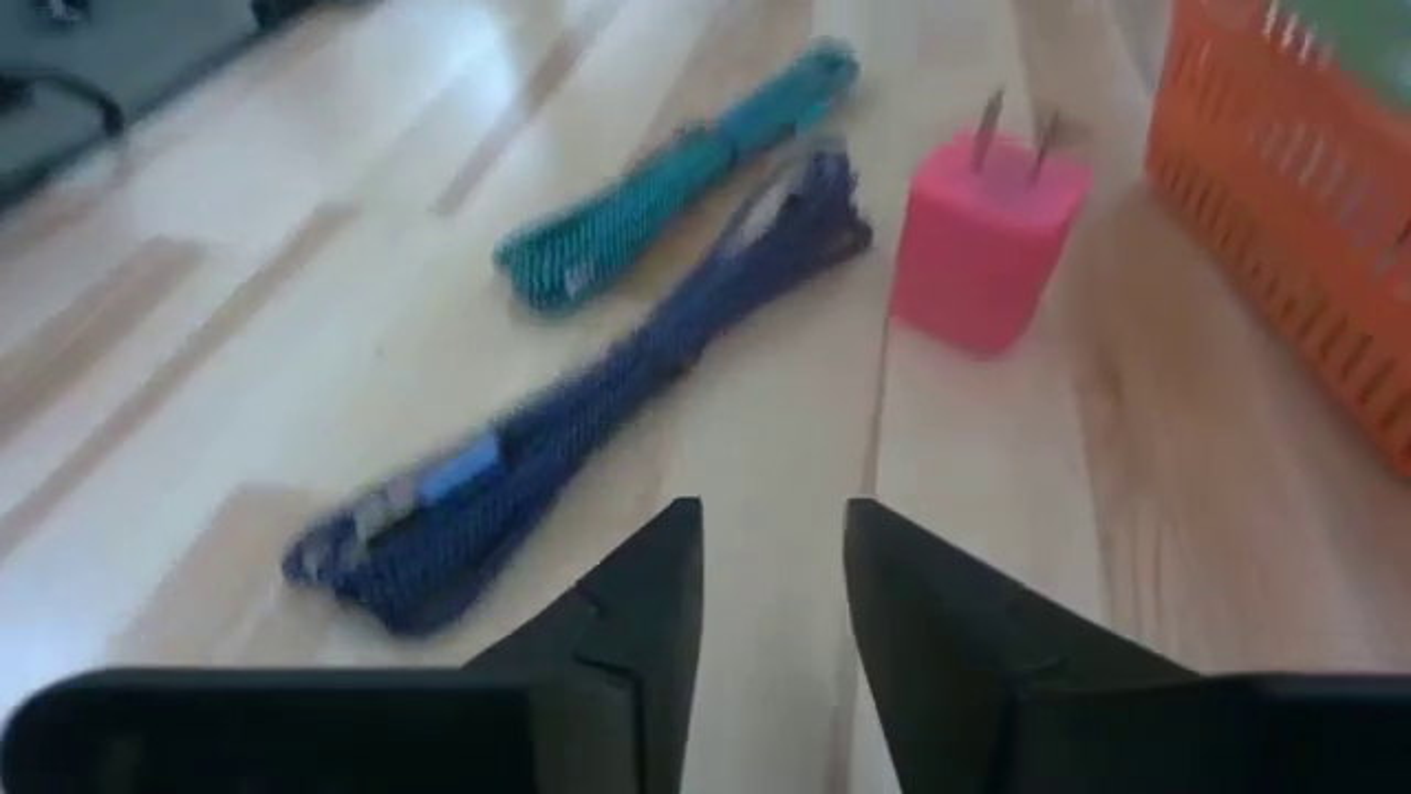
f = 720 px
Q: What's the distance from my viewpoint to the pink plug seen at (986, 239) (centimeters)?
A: Its depth is about 15.8 centimeters.
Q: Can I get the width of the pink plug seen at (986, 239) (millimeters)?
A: I'd estimate 36 millimeters.
